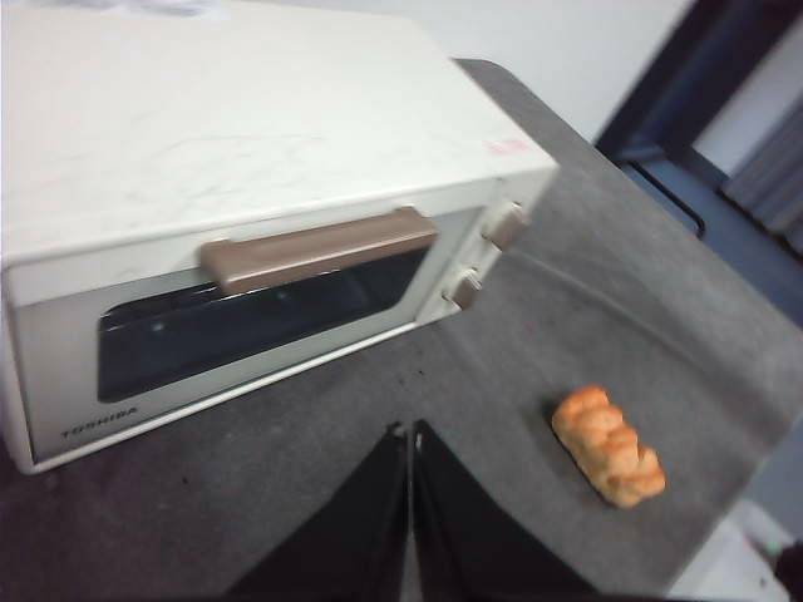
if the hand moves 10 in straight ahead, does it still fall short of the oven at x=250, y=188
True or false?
False.

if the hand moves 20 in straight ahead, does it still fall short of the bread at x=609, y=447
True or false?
False.

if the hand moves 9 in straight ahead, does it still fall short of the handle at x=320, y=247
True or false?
False.

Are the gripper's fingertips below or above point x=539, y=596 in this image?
Above.

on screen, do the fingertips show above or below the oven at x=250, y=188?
Below.

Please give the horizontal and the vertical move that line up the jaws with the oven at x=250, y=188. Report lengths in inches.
3.1 in left; 1.0 in up.

